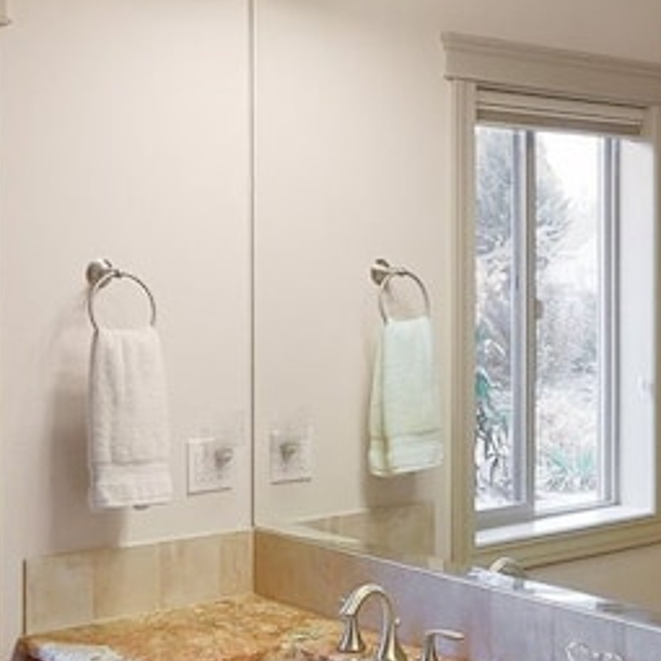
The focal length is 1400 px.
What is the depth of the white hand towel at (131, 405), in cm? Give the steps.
Opposite edges: (127, 327), (132, 510)
Real size ≈ 33.4 cm
Size in the image = sqrt((132 - 127)^2 + (510 - 327)^2) = 183 px
Depth = focal length * real size / size in the image = 1400 * 33.4 / 183 = 255.5 cm
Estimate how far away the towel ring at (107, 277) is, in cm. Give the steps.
Opposite edges: (85, 299), (156, 299)
Real size ≈ 13.3 cm
Size in the image = 156 - 85 = 71 px
Depth = focal length * real size / size in the image = 1400 * 13.3 / 71 = 262.3 cm
